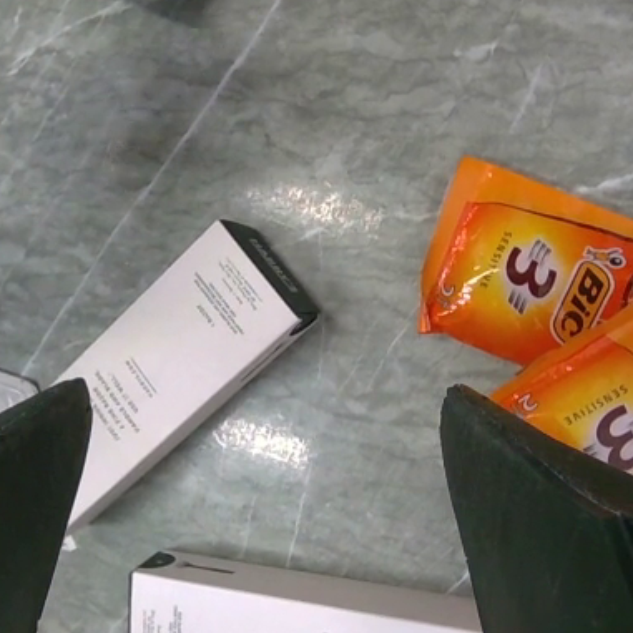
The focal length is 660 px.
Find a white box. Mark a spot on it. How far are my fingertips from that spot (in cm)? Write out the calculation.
Where the fingertips would meet: pixel (260, 398), depth: about 14.9 cm
White box: pixel (225, 311), depth: about 27.3 cm
Forward = object depth - fingertip depth = 27.3 - 14.9 = 12.4 cm
Right of the fingertips: about -1.9 cm
Down from the fingertips: about -2.1 cm
Total distance = sqrt(forward^2 + right^2 + down^2) = sqrt(12.4^2 + (-1.9)^2 + (-2.1)^2) = 12.7 cm
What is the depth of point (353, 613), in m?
0.256
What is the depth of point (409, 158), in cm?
28.3
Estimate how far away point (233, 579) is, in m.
0.283
